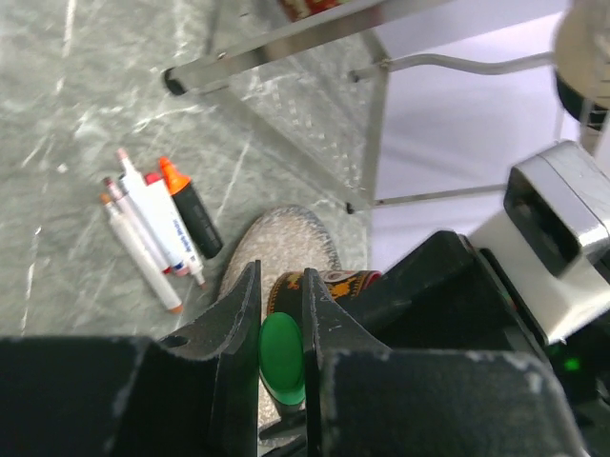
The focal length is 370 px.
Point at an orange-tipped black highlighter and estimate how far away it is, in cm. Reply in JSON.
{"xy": [192, 214], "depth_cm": 32.1}
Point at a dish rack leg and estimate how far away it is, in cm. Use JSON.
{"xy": [205, 72], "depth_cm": 30.8}
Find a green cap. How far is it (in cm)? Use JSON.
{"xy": [283, 357], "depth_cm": 11.2}
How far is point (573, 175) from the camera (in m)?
0.13
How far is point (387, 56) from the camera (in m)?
0.67
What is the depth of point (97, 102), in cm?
26.8
